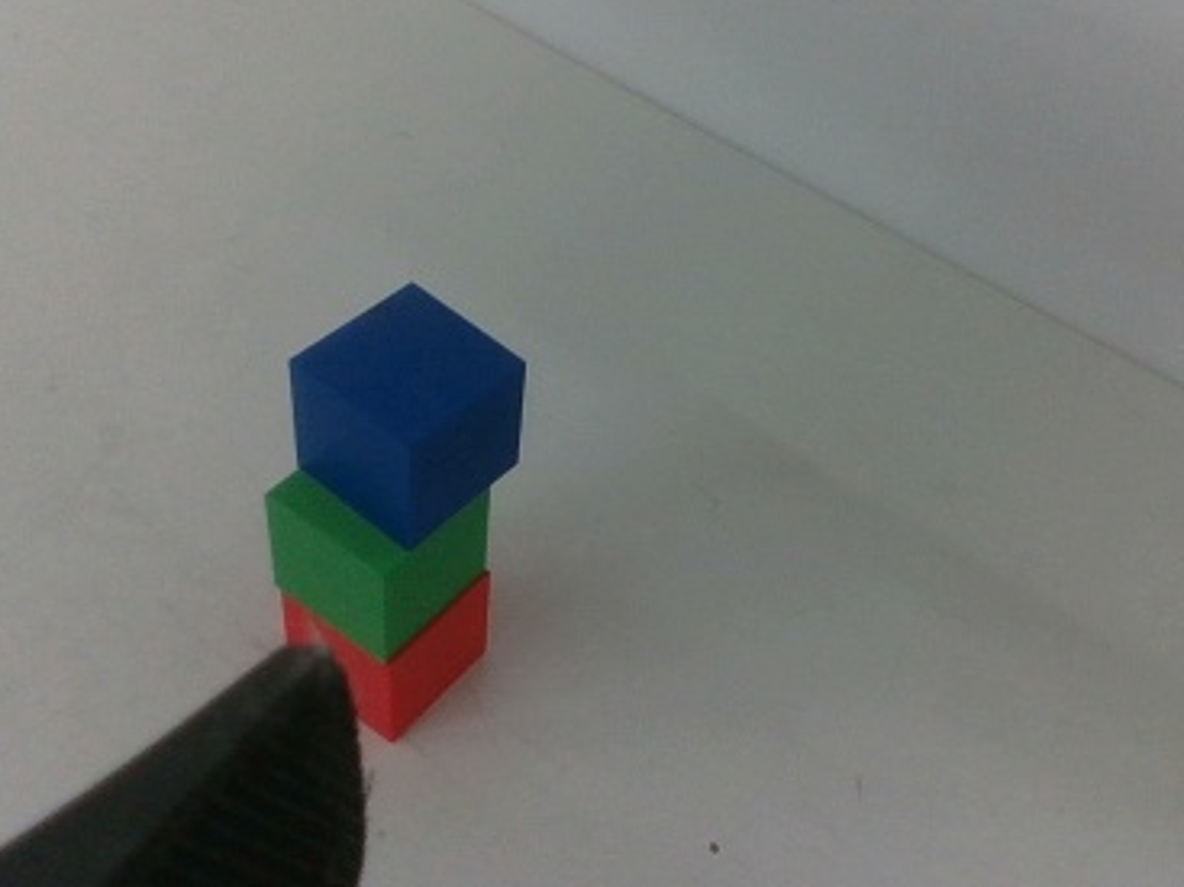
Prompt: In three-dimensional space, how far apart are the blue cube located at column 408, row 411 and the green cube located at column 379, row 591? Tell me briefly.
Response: About 6 cm.

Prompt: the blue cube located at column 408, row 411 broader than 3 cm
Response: Yes.

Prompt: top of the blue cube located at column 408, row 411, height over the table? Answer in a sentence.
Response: Its top is 14 cm up.

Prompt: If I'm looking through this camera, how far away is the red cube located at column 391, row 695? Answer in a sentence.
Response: I'd estimate 49 cm.

